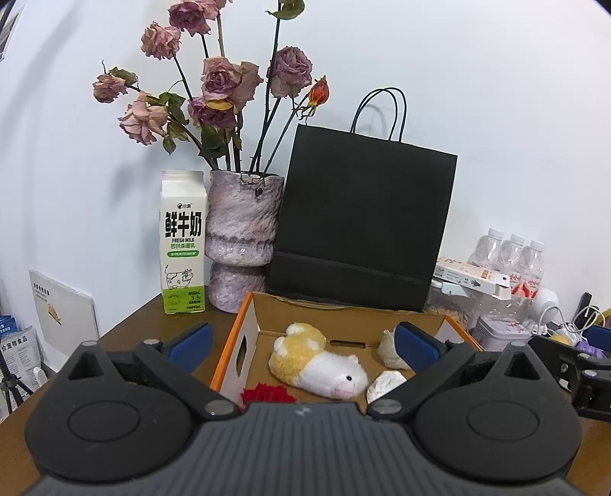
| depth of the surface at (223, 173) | 412 millimetres |
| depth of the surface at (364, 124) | 489 millimetres |
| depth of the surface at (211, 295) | 493 millimetres |
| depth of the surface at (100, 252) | 635 millimetres |
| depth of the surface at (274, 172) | 543 millimetres |
